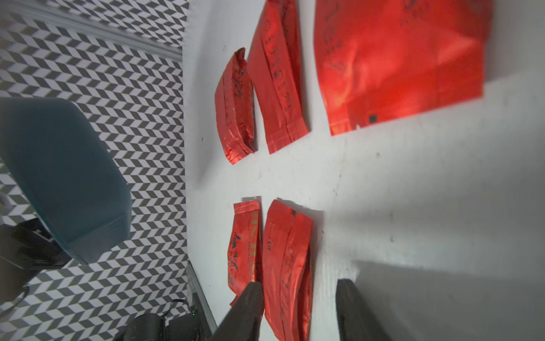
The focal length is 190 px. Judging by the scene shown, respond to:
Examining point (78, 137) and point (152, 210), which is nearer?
point (78, 137)

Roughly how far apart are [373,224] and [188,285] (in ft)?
2.02

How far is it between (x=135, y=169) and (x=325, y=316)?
0.74m

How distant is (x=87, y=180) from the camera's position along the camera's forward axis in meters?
0.20

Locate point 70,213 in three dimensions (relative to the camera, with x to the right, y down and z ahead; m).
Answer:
(-0.208, 0.033, 0.187)

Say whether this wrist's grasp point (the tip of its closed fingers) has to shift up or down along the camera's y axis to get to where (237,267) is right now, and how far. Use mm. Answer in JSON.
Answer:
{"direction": "down", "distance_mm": 30}

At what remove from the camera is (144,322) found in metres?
0.38

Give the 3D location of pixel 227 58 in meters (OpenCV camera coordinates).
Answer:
(-0.067, -0.135, 0.234)

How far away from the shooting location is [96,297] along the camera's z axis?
0.57 metres

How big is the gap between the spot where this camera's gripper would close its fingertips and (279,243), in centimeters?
3.3

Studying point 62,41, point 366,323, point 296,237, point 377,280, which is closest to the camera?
point 366,323

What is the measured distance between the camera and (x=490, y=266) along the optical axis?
55 mm

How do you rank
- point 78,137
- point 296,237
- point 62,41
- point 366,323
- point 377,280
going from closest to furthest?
point 366,323
point 377,280
point 296,237
point 78,137
point 62,41

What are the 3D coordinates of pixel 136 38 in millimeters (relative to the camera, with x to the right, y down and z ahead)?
(-484, -425, 631)

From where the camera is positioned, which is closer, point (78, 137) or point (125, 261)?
point (78, 137)

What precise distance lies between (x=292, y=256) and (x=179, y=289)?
77.2 centimetres

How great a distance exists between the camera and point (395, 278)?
0.251 feet

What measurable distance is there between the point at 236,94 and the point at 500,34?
0.521 ft

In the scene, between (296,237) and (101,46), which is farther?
(101,46)

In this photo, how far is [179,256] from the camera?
27.44 inches

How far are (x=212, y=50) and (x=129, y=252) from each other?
2.140 feet

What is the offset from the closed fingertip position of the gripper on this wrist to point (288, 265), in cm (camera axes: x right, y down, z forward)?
(-0.1, -0.1, 2.0)

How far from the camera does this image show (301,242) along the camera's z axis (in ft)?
0.36

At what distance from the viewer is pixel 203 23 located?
334 millimetres

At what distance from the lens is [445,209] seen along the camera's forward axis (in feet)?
0.21

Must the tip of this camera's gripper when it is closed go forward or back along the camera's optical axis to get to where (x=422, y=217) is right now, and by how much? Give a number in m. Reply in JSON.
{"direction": "back", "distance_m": 0.026}

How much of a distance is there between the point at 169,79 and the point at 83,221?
64.6cm
